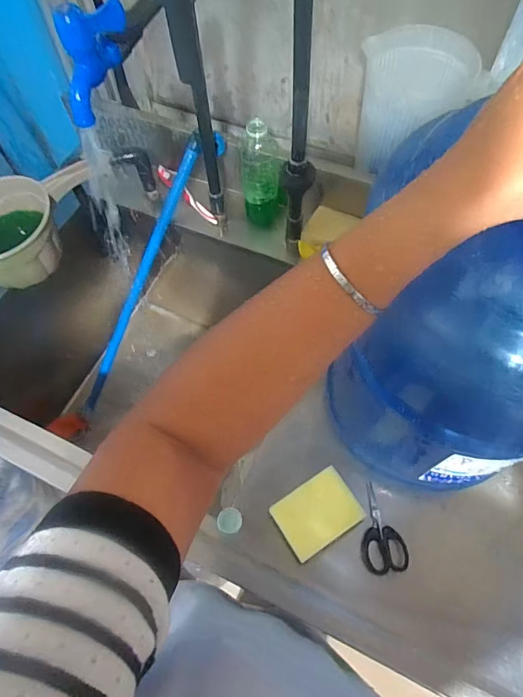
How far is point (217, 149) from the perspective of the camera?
0.713 meters

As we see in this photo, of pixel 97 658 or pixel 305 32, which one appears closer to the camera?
pixel 97 658

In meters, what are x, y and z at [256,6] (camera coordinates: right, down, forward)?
(-0.008, -0.541, 0.704)

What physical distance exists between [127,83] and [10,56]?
24.3 centimetres

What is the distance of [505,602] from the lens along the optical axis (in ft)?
1.638

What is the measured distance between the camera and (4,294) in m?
0.769

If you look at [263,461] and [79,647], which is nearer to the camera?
[79,647]

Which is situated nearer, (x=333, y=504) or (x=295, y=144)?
(x=333, y=504)

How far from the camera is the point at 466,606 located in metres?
0.503

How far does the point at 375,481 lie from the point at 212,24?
2.613ft

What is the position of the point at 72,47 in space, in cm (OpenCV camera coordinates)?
(-16.8, -26.5, 38.8)

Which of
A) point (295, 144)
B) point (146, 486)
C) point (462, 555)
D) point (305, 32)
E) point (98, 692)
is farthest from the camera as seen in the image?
point (295, 144)

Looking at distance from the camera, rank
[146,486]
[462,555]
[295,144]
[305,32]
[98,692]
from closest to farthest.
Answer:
[98,692] < [146,486] < [305,32] < [462,555] < [295,144]

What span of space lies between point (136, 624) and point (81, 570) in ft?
0.114

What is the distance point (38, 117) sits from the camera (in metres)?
1.026

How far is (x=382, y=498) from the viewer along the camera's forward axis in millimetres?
565

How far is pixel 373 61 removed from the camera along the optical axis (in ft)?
1.976

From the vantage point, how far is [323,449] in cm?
59.7

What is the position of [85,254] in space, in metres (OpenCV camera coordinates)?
(-0.373, -0.196, 0.903)

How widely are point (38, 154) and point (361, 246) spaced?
112.0 cm

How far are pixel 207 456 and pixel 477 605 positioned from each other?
17.76 inches

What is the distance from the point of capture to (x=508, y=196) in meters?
0.207

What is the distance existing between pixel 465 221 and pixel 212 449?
187 millimetres
